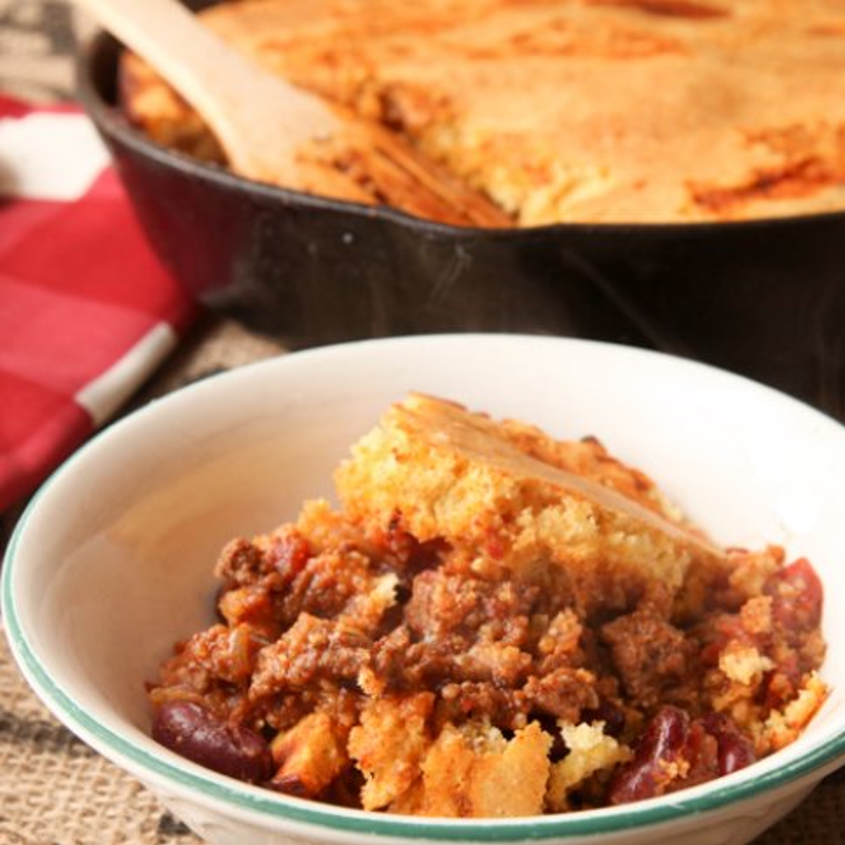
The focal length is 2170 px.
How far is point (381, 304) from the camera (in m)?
0.44
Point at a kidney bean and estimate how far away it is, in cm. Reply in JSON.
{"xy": [212, 741], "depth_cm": 30.5}
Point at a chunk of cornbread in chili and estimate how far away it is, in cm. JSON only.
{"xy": [521, 505], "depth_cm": 32.7}
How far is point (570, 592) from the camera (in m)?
0.33
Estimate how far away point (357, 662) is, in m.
0.31
